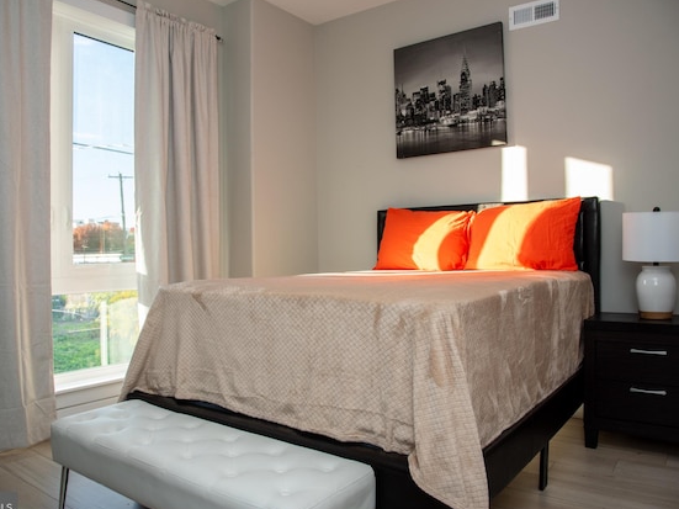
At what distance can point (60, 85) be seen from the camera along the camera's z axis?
3008 mm

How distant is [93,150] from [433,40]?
2.28m

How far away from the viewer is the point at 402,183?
12.7ft

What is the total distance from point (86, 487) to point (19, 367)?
2.54 ft

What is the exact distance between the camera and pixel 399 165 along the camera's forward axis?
389cm

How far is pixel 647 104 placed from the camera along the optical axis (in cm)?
298

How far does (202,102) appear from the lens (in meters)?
3.59

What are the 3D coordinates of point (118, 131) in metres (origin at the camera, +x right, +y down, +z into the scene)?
(-1.34, -0.75, 3.33)

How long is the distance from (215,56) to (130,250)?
4.73 ft

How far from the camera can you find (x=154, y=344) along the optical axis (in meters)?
2.14

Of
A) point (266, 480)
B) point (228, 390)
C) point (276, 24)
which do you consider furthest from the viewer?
point (276, 24)

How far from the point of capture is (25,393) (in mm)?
2634

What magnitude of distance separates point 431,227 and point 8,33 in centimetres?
246

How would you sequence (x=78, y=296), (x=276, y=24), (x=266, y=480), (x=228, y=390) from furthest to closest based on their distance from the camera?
(x=276, y=24), (x=78, y=296), (x=228, y=390), (x=266, y=480)

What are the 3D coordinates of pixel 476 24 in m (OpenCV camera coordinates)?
(0.87, -1.47, 3.55)

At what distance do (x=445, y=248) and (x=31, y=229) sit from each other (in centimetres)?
222

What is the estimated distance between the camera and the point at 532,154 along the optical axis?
3.34m

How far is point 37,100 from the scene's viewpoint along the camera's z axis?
8.82ft

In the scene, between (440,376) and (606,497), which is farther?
(606,497)

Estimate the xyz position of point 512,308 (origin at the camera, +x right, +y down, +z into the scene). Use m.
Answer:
(0.57, 0.18, 1.85)

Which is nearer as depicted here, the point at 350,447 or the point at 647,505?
the point at 350,447

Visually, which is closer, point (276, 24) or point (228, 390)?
point (228, 390)

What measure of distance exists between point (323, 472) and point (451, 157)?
8.82 ft
